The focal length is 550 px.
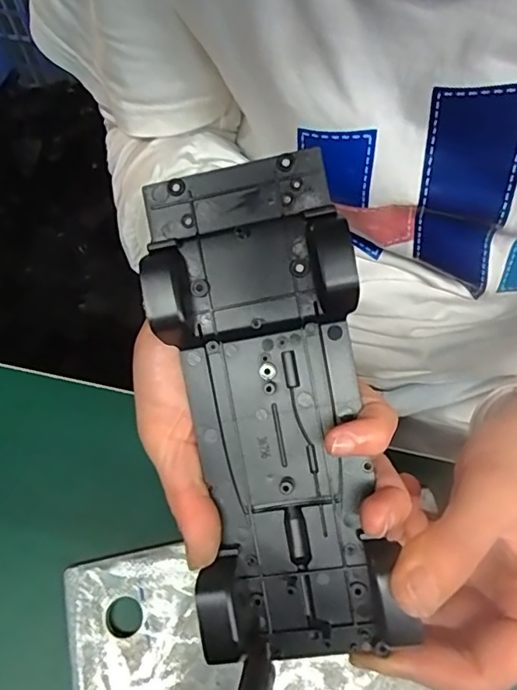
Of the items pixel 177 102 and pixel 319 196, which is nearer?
pixel 319 196

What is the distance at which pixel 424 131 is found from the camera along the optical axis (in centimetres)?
25.9

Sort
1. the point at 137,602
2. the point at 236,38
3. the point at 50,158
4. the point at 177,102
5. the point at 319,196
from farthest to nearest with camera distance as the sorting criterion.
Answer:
1. the point at 50,158
2. the point at 177,102
3. the point at 137,602
4. the point at 236,38
5. the point at 319,196

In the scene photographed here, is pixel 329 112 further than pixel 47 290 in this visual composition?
No

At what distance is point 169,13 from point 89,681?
12.71 inches

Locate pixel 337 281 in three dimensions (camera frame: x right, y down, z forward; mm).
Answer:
(29, -23, 199)

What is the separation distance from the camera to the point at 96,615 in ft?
0.883

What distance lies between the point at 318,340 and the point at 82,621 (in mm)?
185

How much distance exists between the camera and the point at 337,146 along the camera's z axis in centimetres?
26.5

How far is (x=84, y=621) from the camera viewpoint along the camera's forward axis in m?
0.268

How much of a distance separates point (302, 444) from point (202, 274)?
78 millimetres

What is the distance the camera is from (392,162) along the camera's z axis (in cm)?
27.0

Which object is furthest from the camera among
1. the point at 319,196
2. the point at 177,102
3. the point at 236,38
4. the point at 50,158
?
the point at 50,158

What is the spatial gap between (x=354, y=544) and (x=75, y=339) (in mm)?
880

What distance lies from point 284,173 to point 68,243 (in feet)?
3.331

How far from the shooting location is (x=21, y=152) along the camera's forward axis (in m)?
1.094

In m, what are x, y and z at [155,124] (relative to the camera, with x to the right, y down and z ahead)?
(-0.062, -0.133, 0.329)

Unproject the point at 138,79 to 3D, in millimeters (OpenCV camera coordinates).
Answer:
(-67, -147, 303)

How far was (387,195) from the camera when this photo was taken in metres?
0.282

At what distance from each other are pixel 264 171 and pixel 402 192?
0.098 meters

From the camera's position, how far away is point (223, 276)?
215 millimetres

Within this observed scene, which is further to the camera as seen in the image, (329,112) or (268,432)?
(329,112)

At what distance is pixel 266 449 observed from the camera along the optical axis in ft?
0.724
